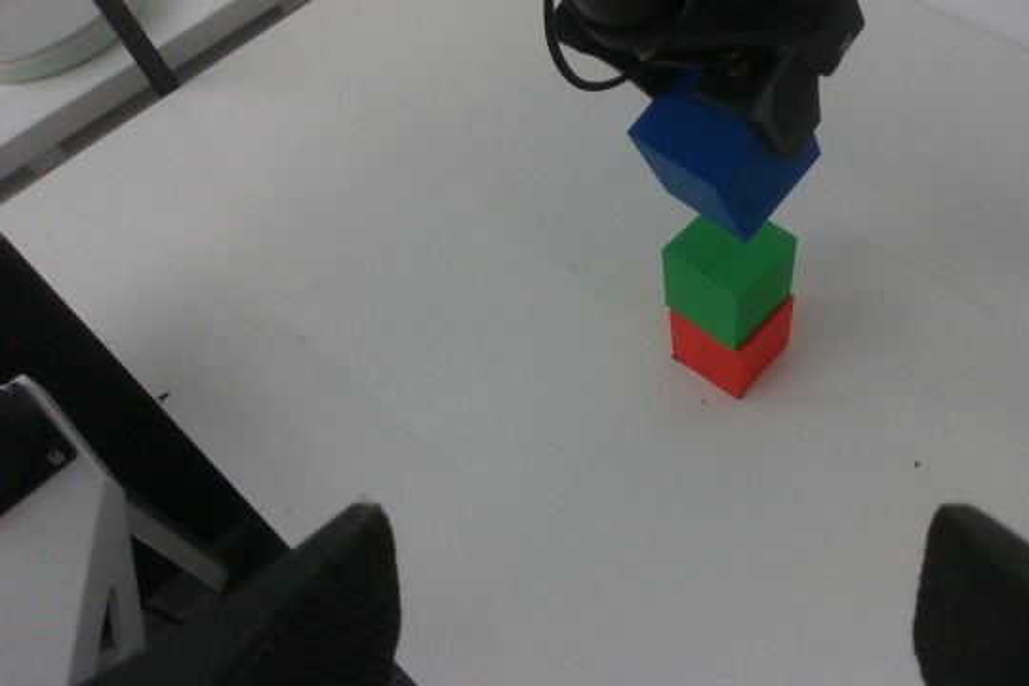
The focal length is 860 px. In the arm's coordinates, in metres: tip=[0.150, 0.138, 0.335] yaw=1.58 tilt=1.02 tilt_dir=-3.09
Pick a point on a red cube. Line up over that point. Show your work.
Red cube: at (730, 353)
Spot straight below the gripper: below the picture
Error right in the picture: about 0.042 m
Error up in the picture: about 0.237 m
Picture right, in the arm's axes = (cos(yaw), sin(yaw)) = (cos(1.58), sin(1.58)) = (-0.009, 1.000)
Picture up, in the arm's axes = (-sin(yaw), cos(yaw)) = (-1.000, -0.009)
Move = error right * picture right + error up * picture up = 0.042 * (-0.009, 1.000) + 0.237 * (-1.000, -0.009) = (-0.237, 0.040) m
Goal = tip + move = (0.150, 0.138) + (-0.237, 0.040) = (-0.087, 0.178) m
Distance to move = sqrt((-0.237)^2 + 0.040^2) = 0.240 m
Already lined up (within 0.02 m)? 0.240 >= 0.02, so no
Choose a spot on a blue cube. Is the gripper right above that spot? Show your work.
Blue cube: at (725, 162)
Spot straight below the gripper: below the picture
Error right in the picture: about 0.030 m
Error up in the picture: about 0.196 m
Picture right, in the arm's axes = (cos(yaw), sin(yaw)) = (cos(1.58), sin(1.58)) = (-0.009, 1.000)
Picture up, in the arm's axes = (-sin(yaw), cos(yaw)) = (-1.000, -0.009)
Move = error right * picture right + error up * picture up = 0.030 * (-0.009, 1.000) + 0.196 * (-1.000, -0.009) = (-0.196, 0.028) m
Goal = tip + move = (0.150, 0.138) + (-0.196, 0.028) = (-0.046, 0.166) m
Distance to move = sqrt((-0.196)^2 + 0.028^2) = 0.198 m
Lined up (within 0.02 m)? 0.198 >= 0.02, so no
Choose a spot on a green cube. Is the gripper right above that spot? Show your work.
Green cube: at (726, 277)
Spot straight below the gripper: below the picture
Error right in the picture: about 0.038 m
Error up in the picture: about 0.242 m
Picture right, in the arm's axes = (cos(yaw), sin(yaw)) = (cos(1.58), sin(1.58)) = (-0.009, 1.000)
Picture up, in the arm's axes = (-sin(yaw), cos(yaw)) = (-1.000, -0.009)
Move = error right * picture right + error up * picture up = 0.038 * (-0.009, 1.000) + 0.242 * (-1.000, -0.009) = (-0.242, 0.036) m
Goal = tip + move = (0.150, 0.138) + (-0.242, 0.036) = (-0.092, 0.174) m
Distance to move = sqrt((-0.242)^2 + 0.036^2) = 0.245 m
Lined up (within 0.02 m)? 0.245 >= 0.02, so no
